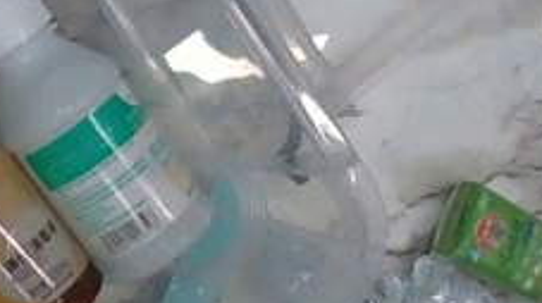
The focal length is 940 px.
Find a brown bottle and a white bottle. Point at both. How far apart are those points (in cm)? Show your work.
Brown bottle: pixel (17, 277), depth ≈ 28.8 cm
White bottle: pixel (82, 134), depth ≈ 28.9 cm
Gap in the image plane ≈ 4.8 cm
Depth gap = 28.9 - 28.8 = 0.1 cm
Distance = √(gap in the image plane² + depth gap²) = √(4.8² + 0.1²) = 4.8 cm
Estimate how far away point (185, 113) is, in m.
0.349
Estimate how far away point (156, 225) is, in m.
0.303
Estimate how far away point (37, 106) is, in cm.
28.7
